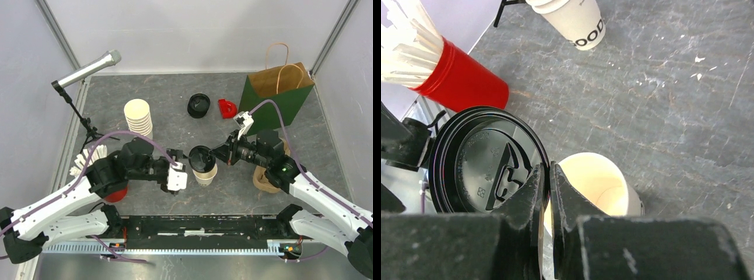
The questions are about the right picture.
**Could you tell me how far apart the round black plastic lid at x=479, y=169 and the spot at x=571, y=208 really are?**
Around 4.3 in, point to point.

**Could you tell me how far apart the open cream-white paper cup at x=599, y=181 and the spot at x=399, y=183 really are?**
Around 21.7 in, point to point.

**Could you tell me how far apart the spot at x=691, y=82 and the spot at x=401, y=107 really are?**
Around 29.0 in, point to point.

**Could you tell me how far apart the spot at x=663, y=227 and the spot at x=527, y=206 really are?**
Around 2.3 in, point to point.

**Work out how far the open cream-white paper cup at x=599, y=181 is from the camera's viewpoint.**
It's about 11.7 in away.

